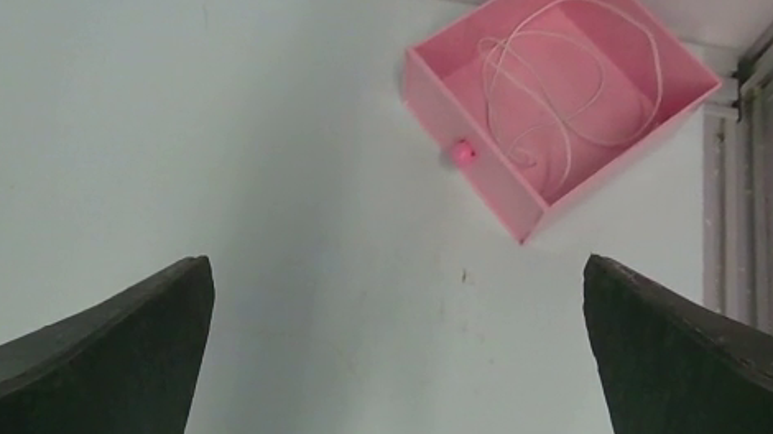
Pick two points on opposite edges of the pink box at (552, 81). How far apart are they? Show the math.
Physical span ≈ 18.0 cm
Endpoints: (451, 157), (647, 10)
Apparent span = √((647 - 451)² + (157 - 10)²) = 245 px
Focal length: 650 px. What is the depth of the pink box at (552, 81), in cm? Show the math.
Depth = focal length × physical span / apparent span = 650 × 18.0 / 245 = 47.8 cm
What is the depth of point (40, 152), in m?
0.489
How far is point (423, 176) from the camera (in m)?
0.489
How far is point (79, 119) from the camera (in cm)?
50.0
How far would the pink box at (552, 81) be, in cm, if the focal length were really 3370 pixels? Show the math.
Depth = focal length × physical span / apparent span = 3370 × 18.0 / 245 = 247.6 cm
